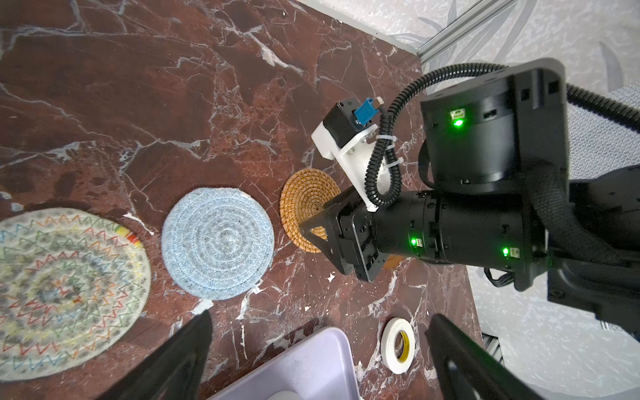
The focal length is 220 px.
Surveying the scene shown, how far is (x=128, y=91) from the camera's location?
0.207m

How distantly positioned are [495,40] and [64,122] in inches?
29.22

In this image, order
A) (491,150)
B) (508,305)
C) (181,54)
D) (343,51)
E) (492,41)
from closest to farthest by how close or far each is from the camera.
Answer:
(491,150) < (181,54) < (343,51) < (492,41) < (508,305)

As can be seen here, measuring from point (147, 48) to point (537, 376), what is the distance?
36.03 inches

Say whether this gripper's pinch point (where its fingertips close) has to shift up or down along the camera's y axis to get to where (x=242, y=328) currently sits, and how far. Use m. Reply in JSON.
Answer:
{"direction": "down", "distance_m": 0.074}

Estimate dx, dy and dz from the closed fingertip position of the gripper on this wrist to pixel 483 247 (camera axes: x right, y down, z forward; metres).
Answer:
(0.112, -0.020, 0.058)

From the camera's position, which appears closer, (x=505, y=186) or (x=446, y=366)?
(x=446, y=366)

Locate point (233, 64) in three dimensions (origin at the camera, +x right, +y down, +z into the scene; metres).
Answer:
(-0.104, -0.152, 0.272)

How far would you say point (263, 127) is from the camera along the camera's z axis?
28.3cm

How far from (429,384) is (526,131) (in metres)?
0.446

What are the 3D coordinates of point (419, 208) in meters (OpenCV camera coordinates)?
(0.081, 0.007, 0.182)

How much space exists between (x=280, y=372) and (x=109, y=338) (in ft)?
0.523

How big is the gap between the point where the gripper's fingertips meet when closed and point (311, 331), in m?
0.210

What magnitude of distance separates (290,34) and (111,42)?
0.216 metres

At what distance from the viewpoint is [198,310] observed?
214 millimetres

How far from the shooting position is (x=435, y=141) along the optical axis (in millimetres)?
143

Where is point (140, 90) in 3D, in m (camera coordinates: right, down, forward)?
(-0.170, -0.096, 0.213)

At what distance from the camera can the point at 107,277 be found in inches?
6.92

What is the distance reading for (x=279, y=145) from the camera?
292 mm

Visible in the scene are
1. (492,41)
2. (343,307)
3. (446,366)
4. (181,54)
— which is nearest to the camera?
(446,366)

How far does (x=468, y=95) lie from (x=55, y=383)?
0.318m

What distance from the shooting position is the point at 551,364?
0.504 m

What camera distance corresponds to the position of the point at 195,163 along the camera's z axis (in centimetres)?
23.2

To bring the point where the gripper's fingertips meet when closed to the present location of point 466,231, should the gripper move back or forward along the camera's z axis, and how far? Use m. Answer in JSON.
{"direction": "forward", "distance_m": 0.063}

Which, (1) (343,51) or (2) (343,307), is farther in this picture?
(1) (343,51)

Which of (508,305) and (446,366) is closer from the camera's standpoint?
(446,366)

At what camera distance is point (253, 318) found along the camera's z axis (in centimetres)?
24.2
